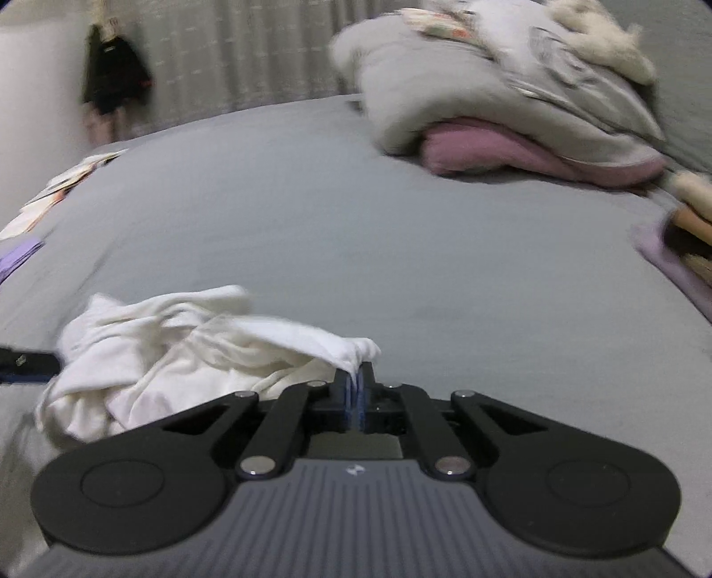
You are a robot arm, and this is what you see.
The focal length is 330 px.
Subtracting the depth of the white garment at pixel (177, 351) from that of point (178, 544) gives -6.1 inches.
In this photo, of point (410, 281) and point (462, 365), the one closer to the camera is point (462, 365).
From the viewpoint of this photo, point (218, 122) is 43.4 inches away.
